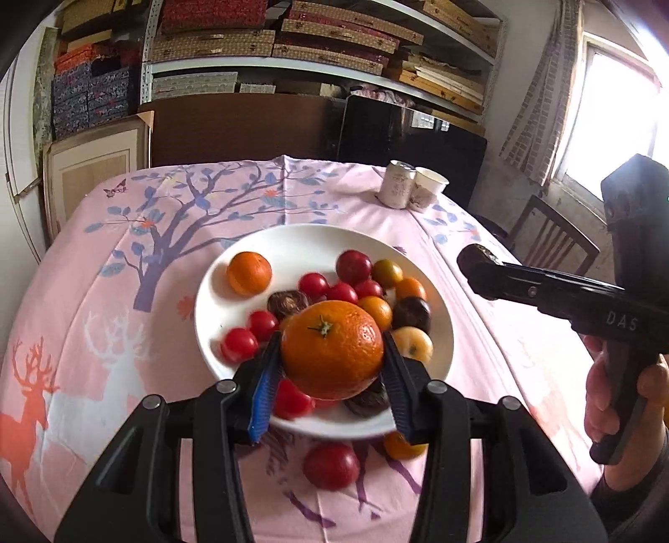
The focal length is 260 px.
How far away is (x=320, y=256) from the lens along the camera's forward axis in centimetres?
32.1

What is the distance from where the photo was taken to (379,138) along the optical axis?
3.550 feet

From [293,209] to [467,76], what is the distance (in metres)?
1.58

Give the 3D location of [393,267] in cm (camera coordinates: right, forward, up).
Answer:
(7.1, 28.6, 0.8)

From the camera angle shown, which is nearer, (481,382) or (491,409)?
(491,409)

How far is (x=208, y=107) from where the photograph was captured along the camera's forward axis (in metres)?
0.83

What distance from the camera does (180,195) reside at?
396 millimetres

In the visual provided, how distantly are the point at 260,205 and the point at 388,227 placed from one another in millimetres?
225

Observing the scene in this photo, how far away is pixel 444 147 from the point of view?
1200 mm

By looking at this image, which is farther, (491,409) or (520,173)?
(520,173)

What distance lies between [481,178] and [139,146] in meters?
1.92

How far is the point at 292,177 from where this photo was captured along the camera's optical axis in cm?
51.7

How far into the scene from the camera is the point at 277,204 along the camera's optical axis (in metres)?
0.43

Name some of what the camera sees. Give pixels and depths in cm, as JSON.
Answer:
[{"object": "red fruit", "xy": [331, 466], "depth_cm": 13.3}, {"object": "white plate", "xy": [217, 292], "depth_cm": 23.3}, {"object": "big orange", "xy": [331, 351], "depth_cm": 9.5}]

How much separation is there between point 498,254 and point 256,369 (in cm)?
51.0

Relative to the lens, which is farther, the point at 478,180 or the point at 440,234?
the point at 478,180

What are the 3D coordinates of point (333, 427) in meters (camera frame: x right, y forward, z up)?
(0.002, 0.160, -0.108)

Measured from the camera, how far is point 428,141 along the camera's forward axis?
1156 mm
